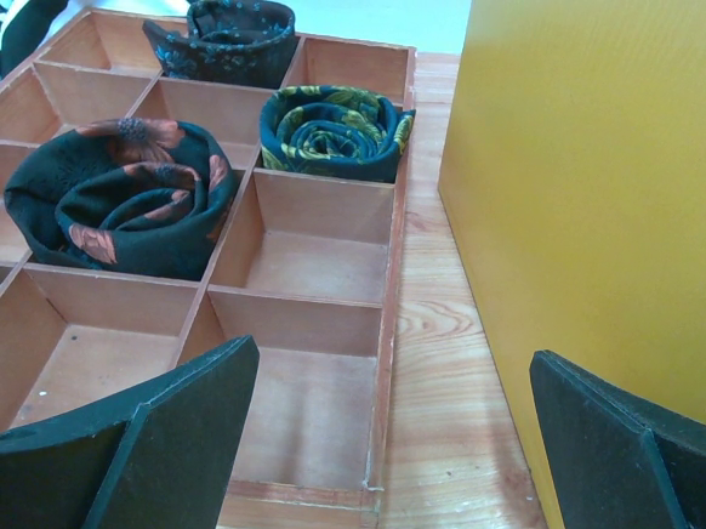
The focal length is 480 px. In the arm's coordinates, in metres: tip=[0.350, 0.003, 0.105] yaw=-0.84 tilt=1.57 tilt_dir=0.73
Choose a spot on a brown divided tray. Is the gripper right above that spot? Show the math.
Brown divided tray: at (303, 272)
Spot straight below the gripper: (386, 417)
Gap right in the picture ~ -0.051 m
Gap up in the picture ~ 0.110 m
Picture right, in the arm's axes = (cos(yaw), sin(yaw)) = (cos(-0.84), sin(-0.84)) = (0.667, -0.745)
Picture up, in the arm's axes = (-sin(yaw), cos(yaw)) = (0.745, 0.667)
Move = gap right * picture right + gap up * picture up = -0.051 * (0.667, -0.745) + 0.110 * (0.745, 0.667) = (0.048, 0.111) m
New position = tip + move = (0.350, 0.003) + (0.048, 0.111) = (0.398, 0.114) m
Distance to move = sqrt(0.048**2 + 0.111**2) = 0.121 m
Lined up (within 0.02 m)? 0.121 >= 0.02, so no
